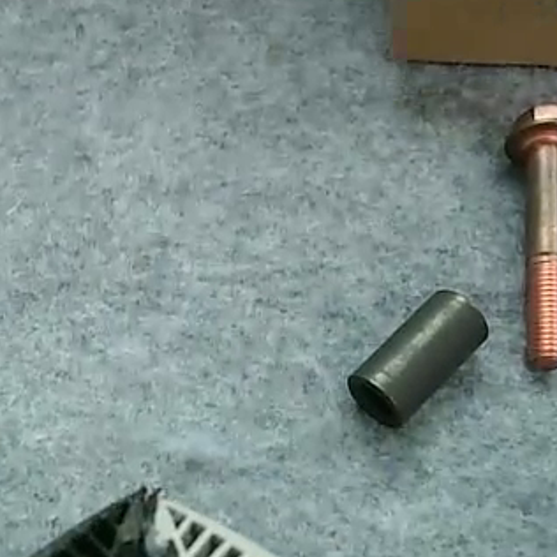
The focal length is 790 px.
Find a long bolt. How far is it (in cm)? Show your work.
Position in the image: (543, 237)
Endpoints: (527, 366), (548, 104)
Size in the image = √((548 - 527)² + (366 - 104)²) = 263 px
Physical size ≈ 7.5 cm
Distance from the camera = focal length × physical size / size in the image = 790 × 7.5 / 263 = 22.5 cm
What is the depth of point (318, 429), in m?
0.206
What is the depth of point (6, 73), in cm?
25.9
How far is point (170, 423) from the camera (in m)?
0.209
